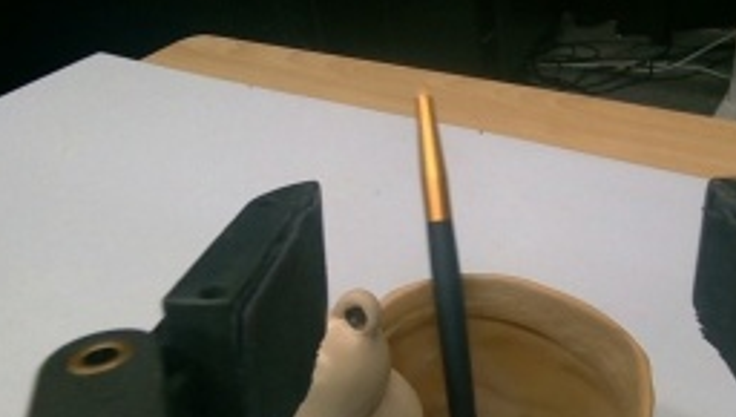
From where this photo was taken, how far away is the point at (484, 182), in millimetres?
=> 337 millimetres
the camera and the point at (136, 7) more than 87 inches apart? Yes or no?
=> No
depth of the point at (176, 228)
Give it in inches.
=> 14 inches
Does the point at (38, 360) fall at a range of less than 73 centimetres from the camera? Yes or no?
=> Yes
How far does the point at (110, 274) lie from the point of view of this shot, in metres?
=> 0.34 metres
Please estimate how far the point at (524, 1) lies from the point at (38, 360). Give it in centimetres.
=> 155 centimetres
